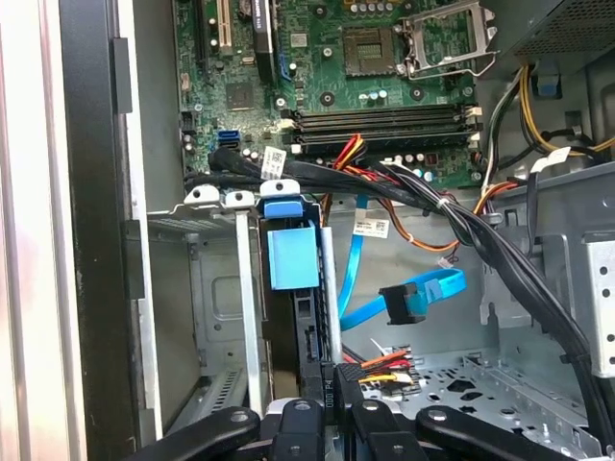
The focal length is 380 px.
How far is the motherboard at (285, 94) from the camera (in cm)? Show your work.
True size: about 24.3 cm
Endpoints: (179, 94), (474, 94)
Size in the image = 474 - 179 = 295 px
Depth = focal length * true size / size in the image = 380 * 24.3 / 295 = 31.3 cm
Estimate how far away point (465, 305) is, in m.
0.328
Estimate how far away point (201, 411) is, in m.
0.227
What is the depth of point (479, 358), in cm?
32.3
